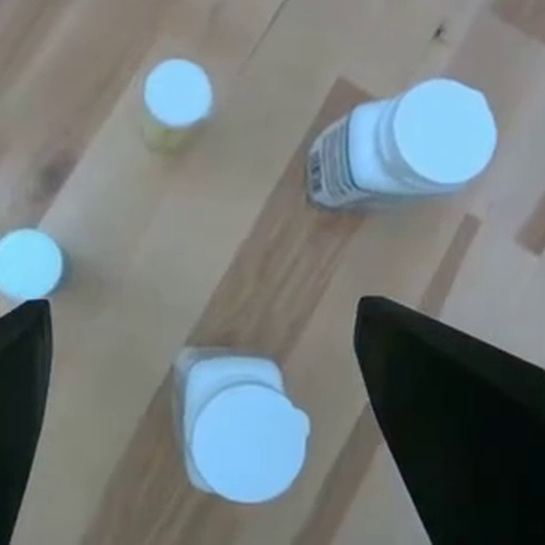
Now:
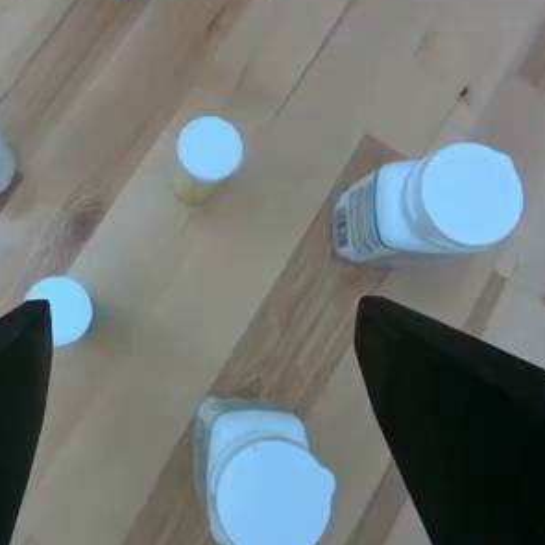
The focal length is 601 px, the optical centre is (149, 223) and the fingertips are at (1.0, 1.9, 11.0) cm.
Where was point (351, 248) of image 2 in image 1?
[325, 193]
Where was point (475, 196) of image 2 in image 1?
[449, 135]
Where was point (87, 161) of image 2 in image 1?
[55, 111]
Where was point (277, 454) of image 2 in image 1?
[253, 397]
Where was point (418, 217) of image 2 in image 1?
[391, 158]
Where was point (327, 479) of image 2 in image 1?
[302, 420]
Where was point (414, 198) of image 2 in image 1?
[388, 139]
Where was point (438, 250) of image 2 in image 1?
[412, 190]
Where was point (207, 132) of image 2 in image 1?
[175, 76]
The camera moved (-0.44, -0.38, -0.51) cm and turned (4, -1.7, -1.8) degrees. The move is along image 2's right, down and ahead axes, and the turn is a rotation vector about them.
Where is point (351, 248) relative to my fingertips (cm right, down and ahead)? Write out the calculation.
In image 1: (325, 193)
Lens distortion: small
With the camera's turn undone = (325, 193) rotated by (-4, 1.7, 1.8) degrees = (345, 241)
Shift in y = 241 - 248 = -7 px, too small to triangulate
Estimated depth: about 27.8 cm
Right of the camera = (x - centre x) * depth / focal length = (351 - 149) * 27.8 / 601 = 9.3 cm
Down from the camera = (y - centre y) * depth / focal length = (248 - 223) * 27.8 / 601 = 1.2 cm
From the fingertips = (right, down, depth) - fingertips = (9.3, 1.2, 27.8) - (1.0, 1.9, 11.0) = (8.3, -0.7, 16.8) cm
Between the fingers? no
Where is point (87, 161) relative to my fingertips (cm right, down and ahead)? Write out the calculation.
In image 1: (55, 111)
Lens distortion: small
With the camera's turn undone = (55, 111) rotated by (-4, 1.7, 1.8) degrees = (77, 152)
Shift in x = 77 - 87 = -10 px
Pixels from centre = 77 - 149 = -72 px
Depth = (focal length * move right - pixels from centre * move ahead) / shift = (601 * (-0.44) - (-72) * (-0.51)) / (-10) = (-264.44 - 36.72) / (-10) = -301.16 / (-10) = 30.1 cm
Right of the camera = (x - centre x) * depth / focal length = (87 - 149) * 30.1 / 601 = -3.1 cm
Down from the camera = (y - centre y) * depth / focal length = (161 - 223) * 30.1 / 601 = -3.1 cm
From the fingertips = (right, down, depth) - fingertips = (-3.1, -3.1, 30.1) - (1.0, 1.9, 11.0) = (-4.1, -5.0, 19.1) cm
Between the fingers? no
